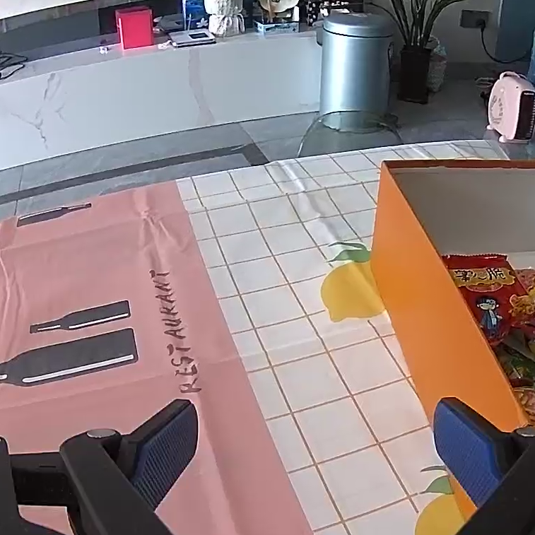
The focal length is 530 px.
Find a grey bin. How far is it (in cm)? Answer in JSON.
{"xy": [354, 42], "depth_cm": 163.8}
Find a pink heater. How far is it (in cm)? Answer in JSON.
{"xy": [515, 105], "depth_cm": 174.8}
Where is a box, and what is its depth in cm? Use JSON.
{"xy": [534, 210], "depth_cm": 52.8}
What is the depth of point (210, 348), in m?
0.442
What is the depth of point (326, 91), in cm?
180.0
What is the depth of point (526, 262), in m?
0.549
